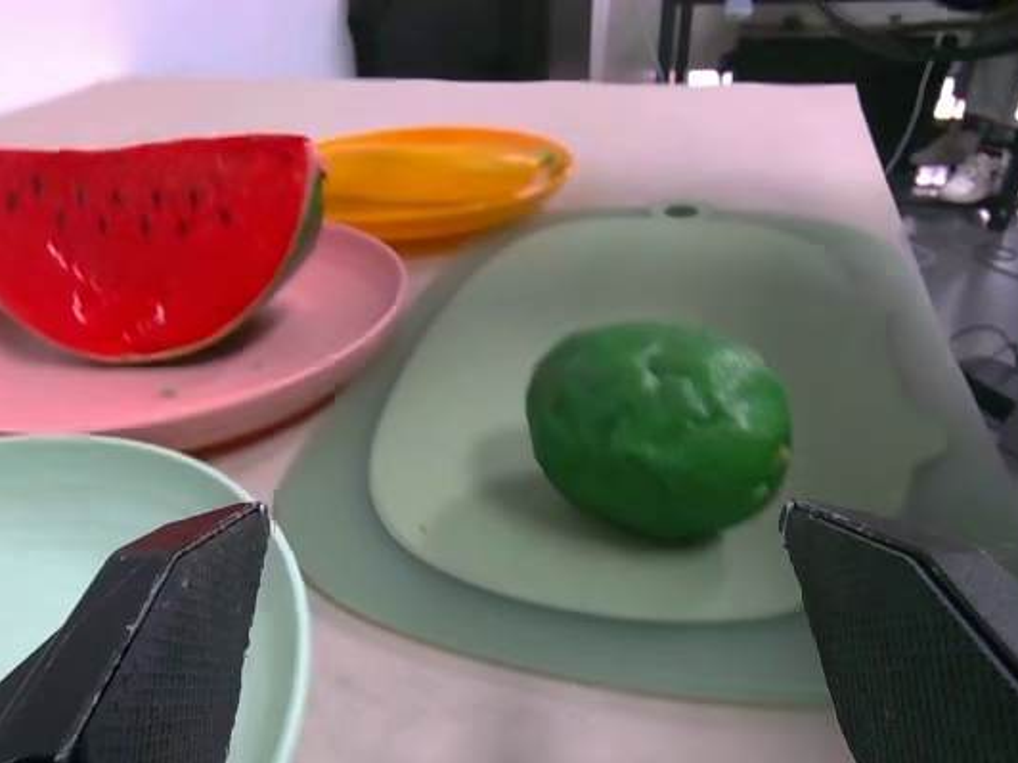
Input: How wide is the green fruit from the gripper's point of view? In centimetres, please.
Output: 6.4
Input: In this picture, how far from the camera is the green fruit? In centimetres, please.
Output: 17.2
